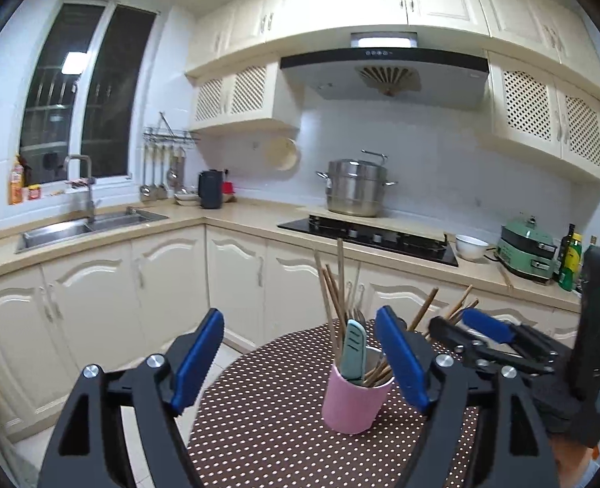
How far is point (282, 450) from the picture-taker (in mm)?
236

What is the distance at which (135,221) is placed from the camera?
1015 millimetres

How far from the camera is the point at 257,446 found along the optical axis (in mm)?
237

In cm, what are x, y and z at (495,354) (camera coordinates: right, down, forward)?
(13.4, 7.5, 11.5)

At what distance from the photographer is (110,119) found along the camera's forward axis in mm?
1068

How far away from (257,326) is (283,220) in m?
0.55

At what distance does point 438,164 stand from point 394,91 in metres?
0.45

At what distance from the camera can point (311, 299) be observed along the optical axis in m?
0.99

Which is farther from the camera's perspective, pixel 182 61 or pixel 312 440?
pixel 182 61

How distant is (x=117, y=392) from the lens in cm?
6.0

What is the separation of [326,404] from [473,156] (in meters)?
1.34

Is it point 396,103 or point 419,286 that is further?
point 396,103

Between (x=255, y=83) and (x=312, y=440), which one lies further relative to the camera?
(x=255, y=83)

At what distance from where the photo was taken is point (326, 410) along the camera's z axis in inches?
11.10

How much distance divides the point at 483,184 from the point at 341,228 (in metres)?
0.84

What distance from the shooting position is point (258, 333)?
1203mm

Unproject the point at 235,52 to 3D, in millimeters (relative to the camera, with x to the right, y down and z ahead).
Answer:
(-384, -1144, 1099)

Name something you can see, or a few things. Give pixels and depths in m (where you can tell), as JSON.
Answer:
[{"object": "steel pot", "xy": [355, 188], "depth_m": 1.034}, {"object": "sink", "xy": [85, 228]}, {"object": "pink cup", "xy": [353, 403], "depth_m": 0.247}, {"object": "teal-handled utensil", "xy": [355, 351], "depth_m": 0.238}, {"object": "white bowl", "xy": [471, 246], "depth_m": 0.798}, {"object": "black hob", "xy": [368, 236], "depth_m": 0.963}]
